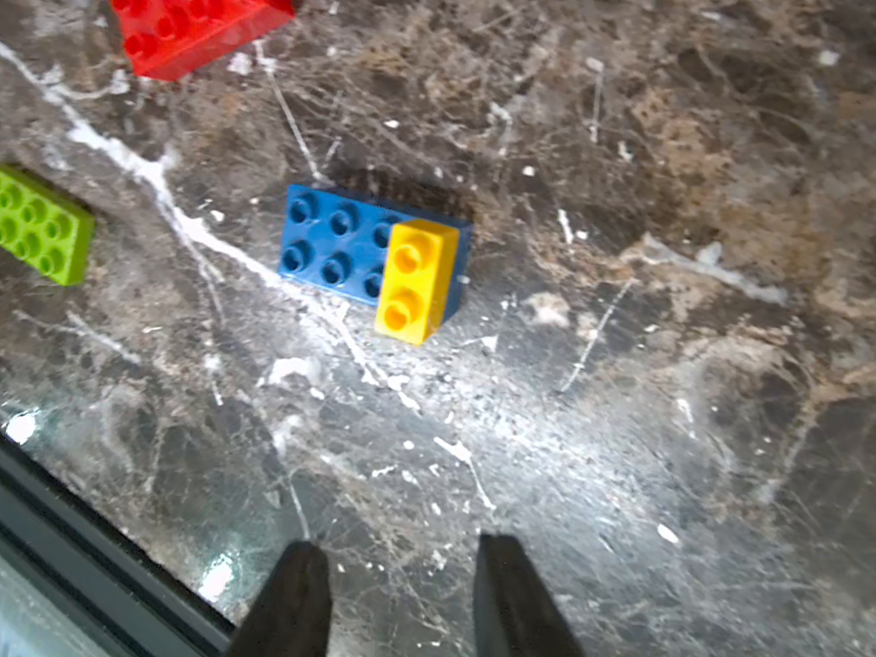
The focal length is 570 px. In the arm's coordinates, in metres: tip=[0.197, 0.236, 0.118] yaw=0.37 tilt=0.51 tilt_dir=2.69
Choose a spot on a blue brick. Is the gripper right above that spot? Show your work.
Blue brick: at (340, 242)
Spot straight below the gripper: (518, 370)
Error right in the image ≈ -0.058 m
Error up in the image ≈ 0.041 m
Image right, in the arm's axes = (cos(yaw), sin(yaw)) = (cos(0.37), sin(0.37)) = (0.932, 0.362)
Image up, in the arm's axes = (-sin(yaw), cos(yaw)) = (-0.362, 0.932)
Move = error right · image right + error up · image up = -0.058 · (0.932, 0.362) + 0.041 · (-0.362, 0.932) = (-0.069, 0.017) m
New position = tip + move = (0.197, 0.236) + (-0.069, 0.017) = (0.128, 0.253) m
Distance to move = √((-0.069)² + 0.017²) = 0.071 m
Lined up (within 0.02 m)? 0.071 ≥ 0.02, so no
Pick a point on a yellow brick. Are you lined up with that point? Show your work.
Yellow brick: at (418, 280)
Spot straight below the gripper: (518, 370)
Error right in the image ≈ -0.023 m
Error up in the image ≈ 0.034 m
Image right, in the arm's axes = (cos(yaw), sin(yaw)) = (cos(0.37), sin(0.37)) = (0.932, 0.362)
Image up, in the arm's axes = (-sin(yaw), cos(yaw)) = (-0.362, 0.932)
Move = error right · image right + error up · image up = -0.023 · (0.932, 0.362) + 0.034 · (-0.362, 0.932) = (-0.034, 0.023) m
New position = tip + move = (0.197, 0.236) + (-0.034, 0.023) = (0.163, 0.259) m
Distance to move = √((-0.034)² + 0.023²) = 0.041 m
Lined up (within 0.02 m)? 0.041 ≥ 0.02, so no
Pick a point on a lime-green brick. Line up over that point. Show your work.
Lime-green brick: at (29, 221)
Spot straight below the gripper: (518, 370)
Error right in the image ≈ -0.222 m
Error up in the image ≈ 0.043 m
Image right, in the arm's axes = (cos(yaw), sin(yaw)) = (cos(0.37), sin(0.37)) = (0.932, 0.362)
Image up, in the arm's axes = (-sin(yaw), cos(yaw)) = (-0.362, 0.932)
Move = error right · image right + error up · image up = -0.222 · (0.932, 0.362) + 0.043 · (-0.362, 0.932) = (-0.222, -0.040) m
New position = tip + move = (0.197, 0.236) + (-0.222, -0.040) = (-0.025, 0.196) m
Distance to move = √((-0.222)² + (-0.040)²) = 0.226 m
Already lined up (within 0.02 m)? 0.226 ≥ 0.02, so no
